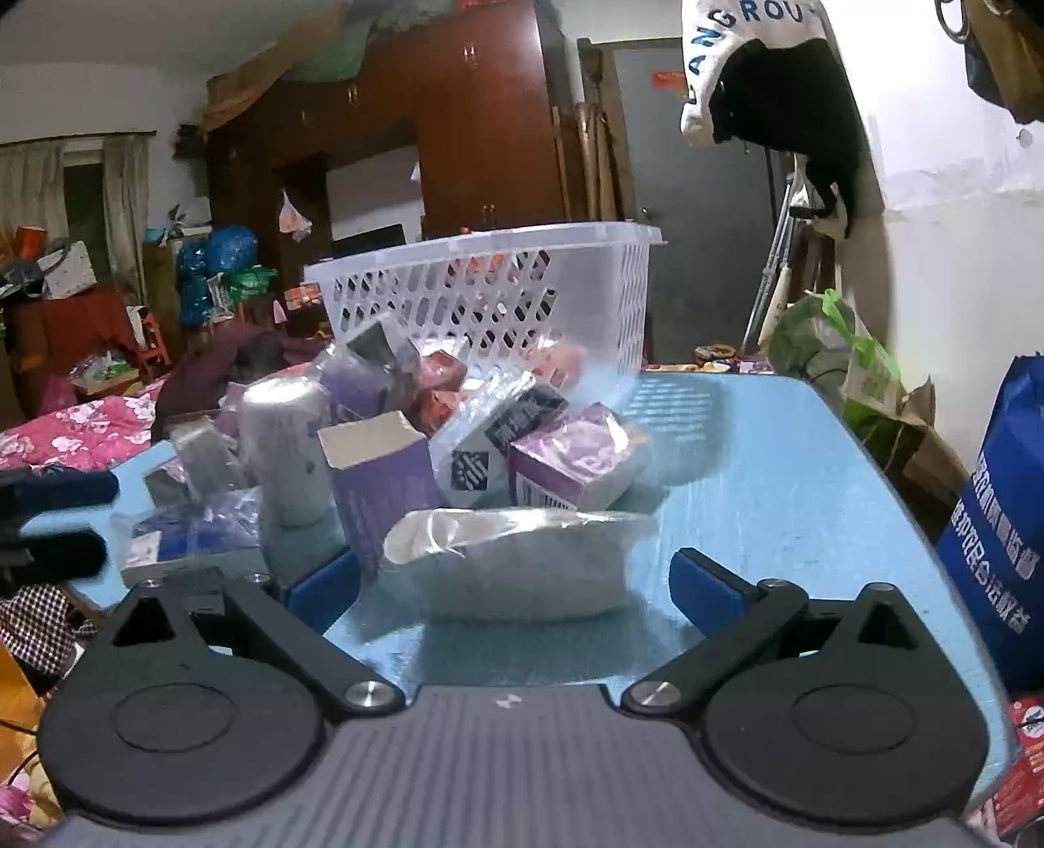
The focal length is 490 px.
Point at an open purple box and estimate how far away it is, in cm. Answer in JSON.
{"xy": [385, 483], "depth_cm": 17.4}
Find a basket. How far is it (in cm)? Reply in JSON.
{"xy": [496, 287], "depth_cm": 30.5}
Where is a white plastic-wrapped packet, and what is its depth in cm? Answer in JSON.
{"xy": [522, 568], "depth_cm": 14.2}
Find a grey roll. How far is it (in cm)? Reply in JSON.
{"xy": [288, 451], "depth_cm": 20.6}
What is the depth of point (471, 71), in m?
2.029
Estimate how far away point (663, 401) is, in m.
0.347
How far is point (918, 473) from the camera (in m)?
0.506
